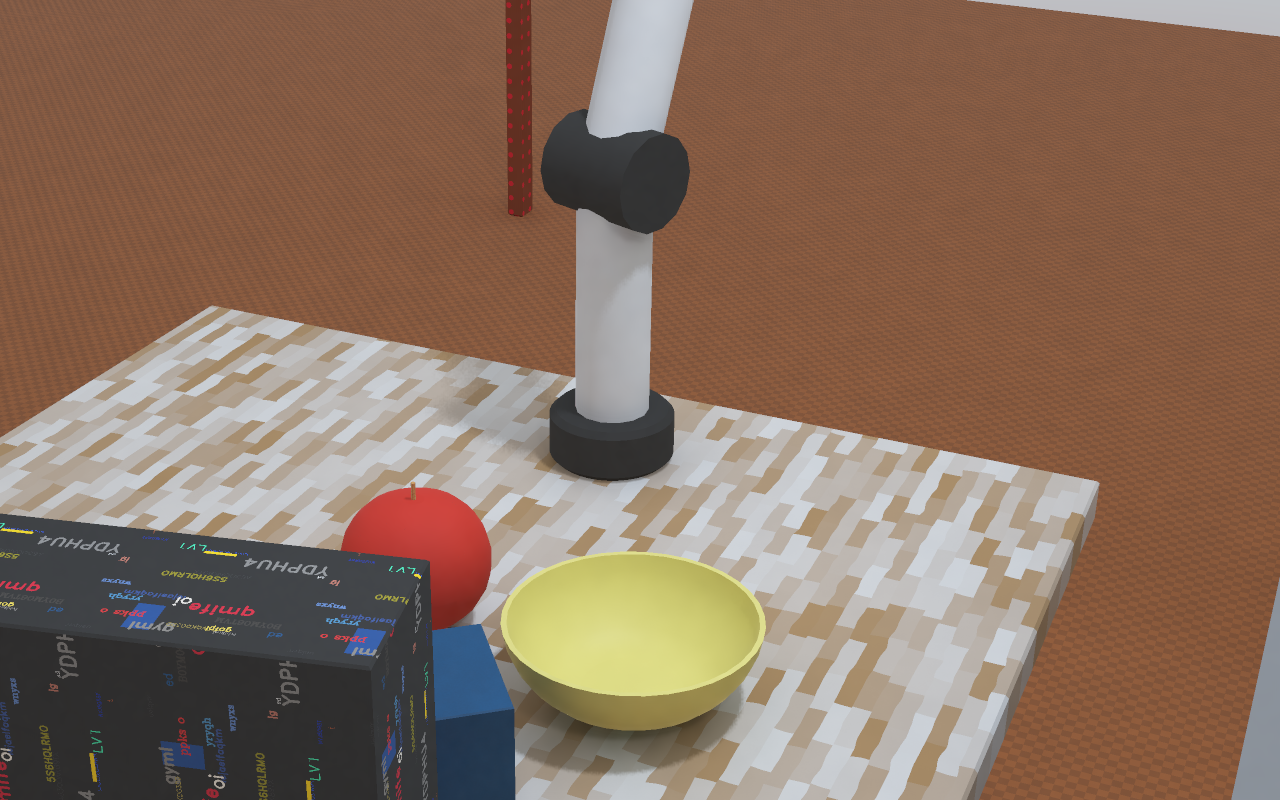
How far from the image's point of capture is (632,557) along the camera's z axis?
104.6cm

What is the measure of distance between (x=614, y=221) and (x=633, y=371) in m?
0.106

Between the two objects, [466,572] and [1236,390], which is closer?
[466,572]

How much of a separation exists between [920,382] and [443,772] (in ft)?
7.084

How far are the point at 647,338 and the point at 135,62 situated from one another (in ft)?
11.655

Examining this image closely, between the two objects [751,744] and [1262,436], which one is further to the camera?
[1262,436]

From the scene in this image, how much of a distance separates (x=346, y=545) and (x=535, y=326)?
6.923 feet

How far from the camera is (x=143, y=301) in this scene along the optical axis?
3.194m

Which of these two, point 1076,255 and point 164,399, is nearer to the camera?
point 164,399

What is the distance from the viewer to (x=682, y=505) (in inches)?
46.84

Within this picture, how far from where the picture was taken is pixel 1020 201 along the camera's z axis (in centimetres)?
371.5

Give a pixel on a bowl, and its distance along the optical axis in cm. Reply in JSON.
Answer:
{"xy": [632, 638], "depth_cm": 104.0}

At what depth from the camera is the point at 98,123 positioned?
13.277 feet

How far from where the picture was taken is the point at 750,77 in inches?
174.99

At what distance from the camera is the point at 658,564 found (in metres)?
1.046

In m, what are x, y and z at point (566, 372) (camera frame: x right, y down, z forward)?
(-0.116, -0.043, 2.973)

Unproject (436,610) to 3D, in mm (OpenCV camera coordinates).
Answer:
(-110, 113, 1019)

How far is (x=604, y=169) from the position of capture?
1128 mm
